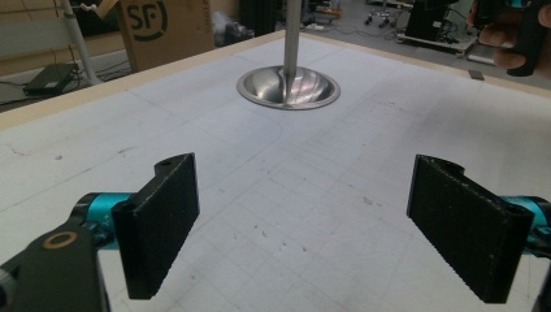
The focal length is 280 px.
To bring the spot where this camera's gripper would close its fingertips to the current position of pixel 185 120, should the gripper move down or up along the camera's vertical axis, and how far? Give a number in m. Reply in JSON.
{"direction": "up", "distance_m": 0.050}

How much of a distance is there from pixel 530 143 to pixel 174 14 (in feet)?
6.099

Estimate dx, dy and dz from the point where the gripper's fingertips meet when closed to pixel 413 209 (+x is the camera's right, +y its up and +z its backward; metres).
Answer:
(0.043, -0.013, 0.008)

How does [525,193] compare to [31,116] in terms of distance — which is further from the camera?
[31,116]

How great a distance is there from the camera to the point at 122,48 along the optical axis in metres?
2.394

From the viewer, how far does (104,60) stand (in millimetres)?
2244

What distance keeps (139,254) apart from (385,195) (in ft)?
0.718

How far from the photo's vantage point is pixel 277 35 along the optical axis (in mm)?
683

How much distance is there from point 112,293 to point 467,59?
330.6 cm

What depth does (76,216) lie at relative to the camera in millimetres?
76

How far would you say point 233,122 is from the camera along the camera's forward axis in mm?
329

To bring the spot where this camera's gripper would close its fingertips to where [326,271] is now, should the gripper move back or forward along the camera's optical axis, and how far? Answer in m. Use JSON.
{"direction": "forward", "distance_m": 0.073}

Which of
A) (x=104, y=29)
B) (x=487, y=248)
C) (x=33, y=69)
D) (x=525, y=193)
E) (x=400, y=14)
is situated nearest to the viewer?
(x=487, y=248)

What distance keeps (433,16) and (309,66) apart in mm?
2869

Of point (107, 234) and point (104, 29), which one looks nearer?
point (107, 234)

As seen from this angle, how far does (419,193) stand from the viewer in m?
0.100

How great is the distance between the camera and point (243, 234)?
0.679ft

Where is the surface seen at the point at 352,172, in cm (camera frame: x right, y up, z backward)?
(7.3, -1.5, -26.7)

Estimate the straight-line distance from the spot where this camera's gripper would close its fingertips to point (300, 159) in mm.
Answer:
167

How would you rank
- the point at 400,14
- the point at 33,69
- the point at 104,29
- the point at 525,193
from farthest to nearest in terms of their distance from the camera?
the point at 400,14 > the point at 104,29 > the point at 33,69 > the point at 525,193

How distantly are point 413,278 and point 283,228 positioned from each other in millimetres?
93

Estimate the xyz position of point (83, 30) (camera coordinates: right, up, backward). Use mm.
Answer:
(-1482, 971, -2160)

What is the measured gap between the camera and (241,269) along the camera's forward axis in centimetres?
18.5

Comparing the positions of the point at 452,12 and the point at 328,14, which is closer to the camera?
the point at 452,12

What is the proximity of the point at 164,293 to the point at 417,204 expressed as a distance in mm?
153

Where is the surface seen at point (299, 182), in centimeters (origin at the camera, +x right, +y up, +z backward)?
(2.1, -2.4, -25.3)

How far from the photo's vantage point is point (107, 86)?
0.436 meters
